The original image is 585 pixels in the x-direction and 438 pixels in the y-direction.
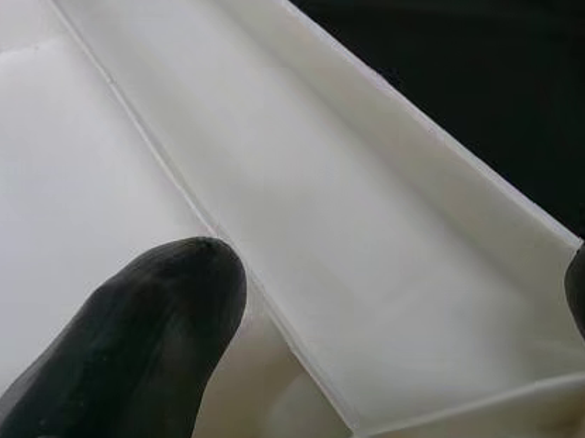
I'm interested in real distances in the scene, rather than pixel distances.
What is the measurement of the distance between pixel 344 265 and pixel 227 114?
76 millimetres

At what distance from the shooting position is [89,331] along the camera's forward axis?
0.225ft

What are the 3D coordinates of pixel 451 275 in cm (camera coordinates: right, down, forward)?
(3.8, 1.4, 13.3)

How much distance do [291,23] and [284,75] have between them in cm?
2.0

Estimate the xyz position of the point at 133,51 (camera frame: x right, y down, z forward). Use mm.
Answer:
(-60, -64, 227)

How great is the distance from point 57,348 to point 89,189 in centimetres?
13.7

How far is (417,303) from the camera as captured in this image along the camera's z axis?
133 millimetres

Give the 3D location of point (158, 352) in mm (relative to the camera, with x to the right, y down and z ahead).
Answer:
(-16, 16, 70)

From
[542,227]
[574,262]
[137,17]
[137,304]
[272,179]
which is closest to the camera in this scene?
[137,304]

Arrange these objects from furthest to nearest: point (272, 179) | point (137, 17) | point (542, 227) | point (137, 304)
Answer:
1. point (137, 17)
2. point (272, 179)
3. point (542, 227)
4. point (137, 304)

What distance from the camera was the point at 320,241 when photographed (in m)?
0.15

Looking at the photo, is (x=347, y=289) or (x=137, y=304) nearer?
(x=137, y=304)

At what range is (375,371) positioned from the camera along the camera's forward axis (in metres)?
0.12

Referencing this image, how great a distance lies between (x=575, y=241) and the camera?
0.12 metres

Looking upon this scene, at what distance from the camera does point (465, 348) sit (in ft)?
0.39

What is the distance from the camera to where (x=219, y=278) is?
0.316 feet

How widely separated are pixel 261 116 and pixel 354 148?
38mm

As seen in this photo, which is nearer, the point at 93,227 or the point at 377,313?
the point at 377,313

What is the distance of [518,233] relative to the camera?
0.13 m

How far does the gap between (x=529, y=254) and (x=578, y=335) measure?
0.083 feet

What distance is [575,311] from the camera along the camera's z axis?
0.10 meters

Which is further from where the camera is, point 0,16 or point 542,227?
point 0,16
